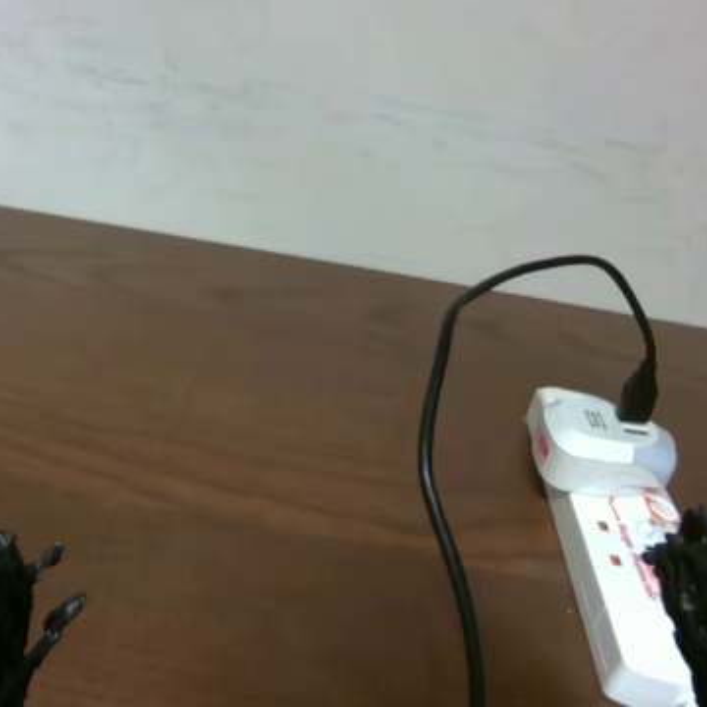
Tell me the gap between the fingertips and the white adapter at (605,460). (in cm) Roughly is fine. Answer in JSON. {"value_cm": 28}
